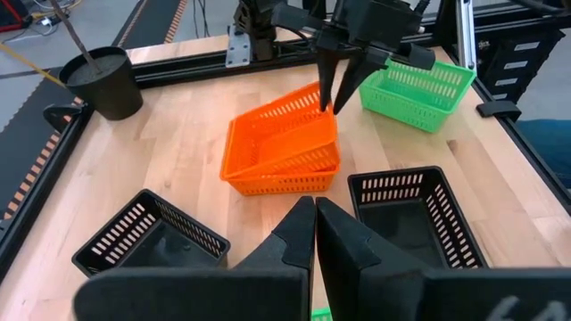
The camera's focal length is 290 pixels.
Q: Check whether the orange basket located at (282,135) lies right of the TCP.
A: no
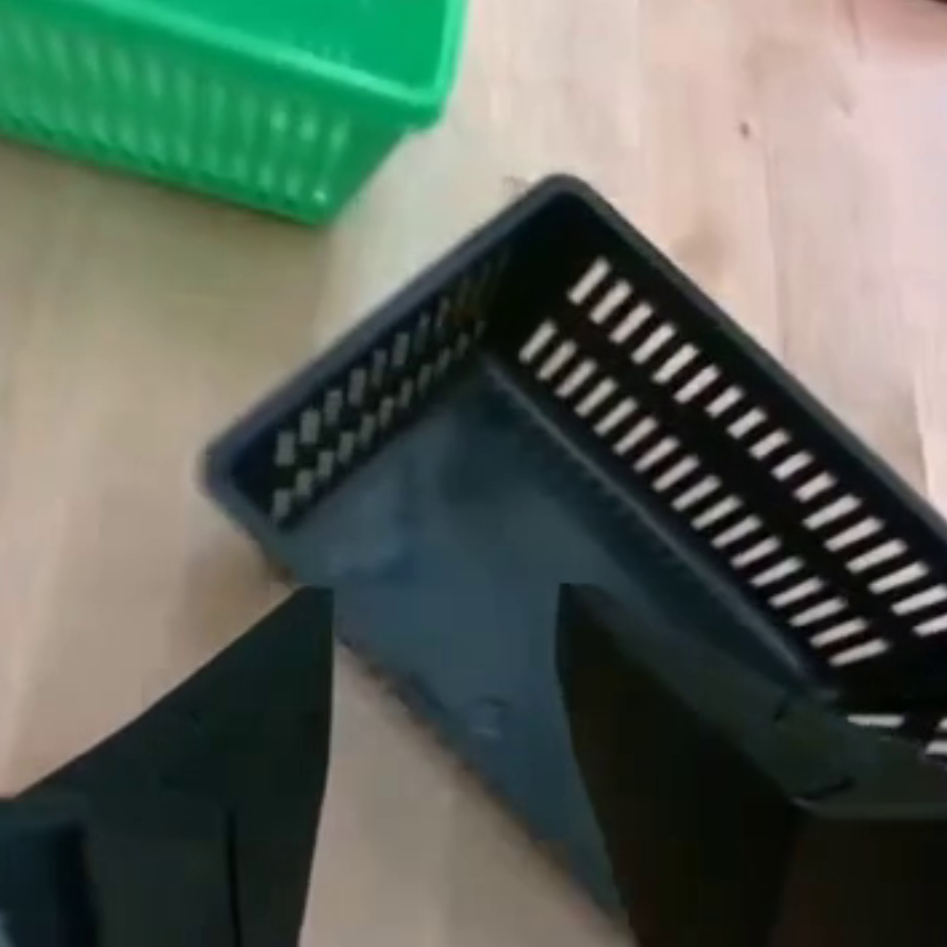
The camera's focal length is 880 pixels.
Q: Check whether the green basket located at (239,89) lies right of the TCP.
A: no
